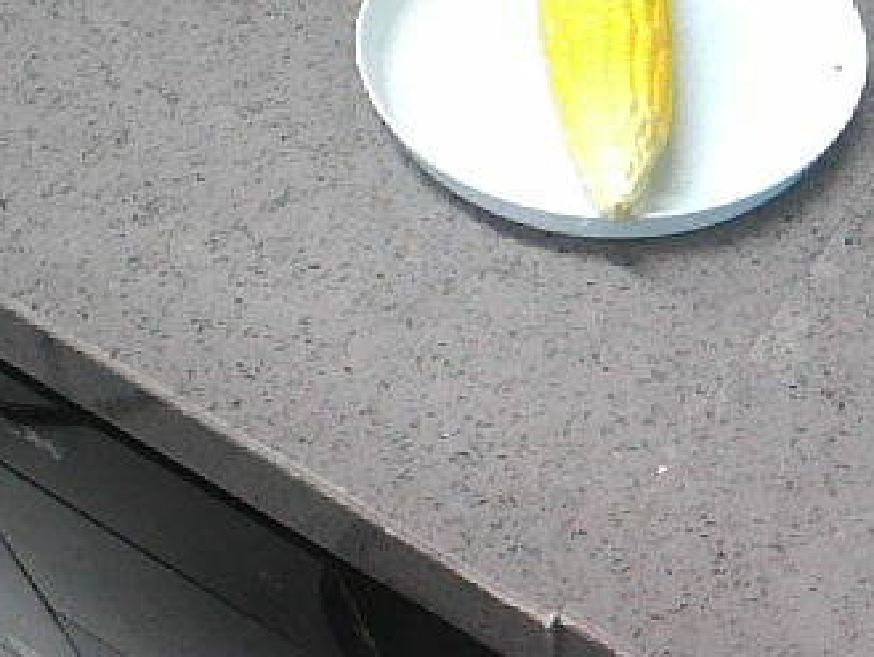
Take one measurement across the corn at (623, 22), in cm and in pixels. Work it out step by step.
Actual span ≈ 4.3 cm
Edge pixels: (543, 27), (668, 20)
Span in the image = sqrt((668 - 543)^2 + (27 - 20)^2) = 125 px
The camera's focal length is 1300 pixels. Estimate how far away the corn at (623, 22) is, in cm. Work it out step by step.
Depth = focal length * actual span / span in the image = 1300 * 4.3 / 125 = 44.7 cm
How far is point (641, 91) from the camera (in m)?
0.427
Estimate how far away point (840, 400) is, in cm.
41.4
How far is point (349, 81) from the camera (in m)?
0.490
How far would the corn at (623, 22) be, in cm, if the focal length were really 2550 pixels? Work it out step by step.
Depth = focal length * actual span / span in the image = 2550 * 4.3 / 125 = 87.7 cm
